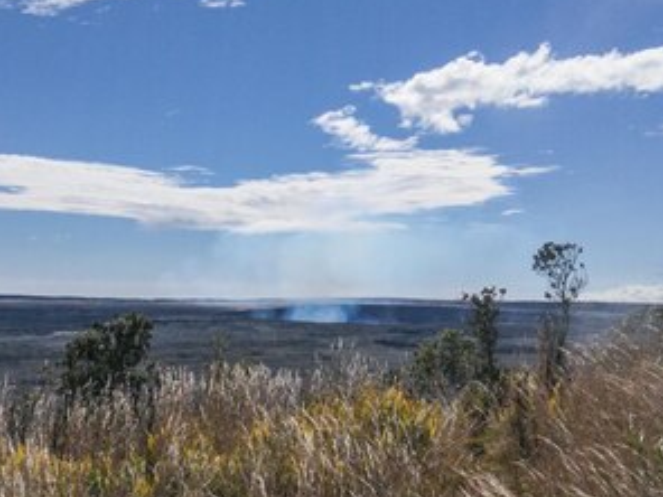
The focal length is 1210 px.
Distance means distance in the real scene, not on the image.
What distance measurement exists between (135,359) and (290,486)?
4515mm

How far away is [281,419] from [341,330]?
1478 inches

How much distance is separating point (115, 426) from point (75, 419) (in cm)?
35

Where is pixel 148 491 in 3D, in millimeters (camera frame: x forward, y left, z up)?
(7302, 1116, -1488)

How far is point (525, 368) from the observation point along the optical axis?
976cm

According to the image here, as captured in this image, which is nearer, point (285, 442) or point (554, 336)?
point (285, 442)

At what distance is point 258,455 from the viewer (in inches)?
301

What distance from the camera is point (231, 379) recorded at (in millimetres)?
10422

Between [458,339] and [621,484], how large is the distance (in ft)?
30.3

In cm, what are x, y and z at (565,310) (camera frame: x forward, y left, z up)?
(1051, -200, -53)

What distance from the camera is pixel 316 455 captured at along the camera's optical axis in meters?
7.36

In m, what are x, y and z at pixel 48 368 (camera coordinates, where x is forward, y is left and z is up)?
(12.00, 2.85, -1.21)

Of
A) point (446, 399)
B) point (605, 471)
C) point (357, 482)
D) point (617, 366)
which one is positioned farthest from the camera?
point (446, 399)

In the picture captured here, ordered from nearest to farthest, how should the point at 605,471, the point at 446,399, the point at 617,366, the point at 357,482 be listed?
the point at 605,471 < the point at 357,482 < the point at 617,366 < the point at 446,399

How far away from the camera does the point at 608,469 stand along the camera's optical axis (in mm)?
5809

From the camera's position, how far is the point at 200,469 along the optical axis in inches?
299

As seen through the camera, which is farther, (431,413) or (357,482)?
(431,413)

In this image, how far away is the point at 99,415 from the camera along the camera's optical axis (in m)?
9.20

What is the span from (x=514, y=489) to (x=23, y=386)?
5324 mm

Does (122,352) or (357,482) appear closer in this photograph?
(357,482)

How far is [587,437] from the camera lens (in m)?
6.98

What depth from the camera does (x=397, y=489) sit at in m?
6.79

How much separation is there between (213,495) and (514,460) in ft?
6.53
